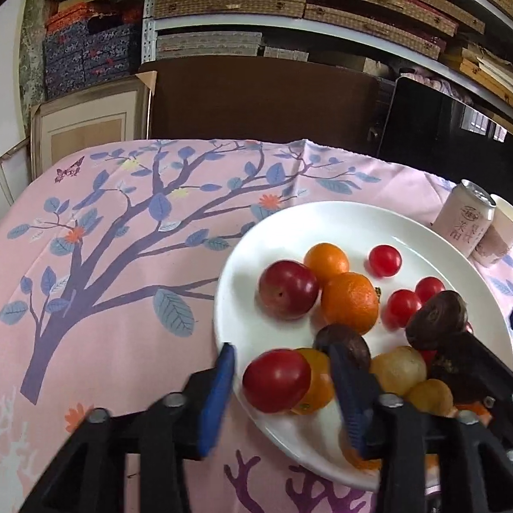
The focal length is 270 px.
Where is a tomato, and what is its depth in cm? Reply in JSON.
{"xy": [277, 379], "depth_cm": 10.5}
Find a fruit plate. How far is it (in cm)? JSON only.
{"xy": [356, 227], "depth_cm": 25.6}
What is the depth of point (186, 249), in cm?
23.1
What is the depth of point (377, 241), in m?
0.257
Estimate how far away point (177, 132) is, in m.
0.825
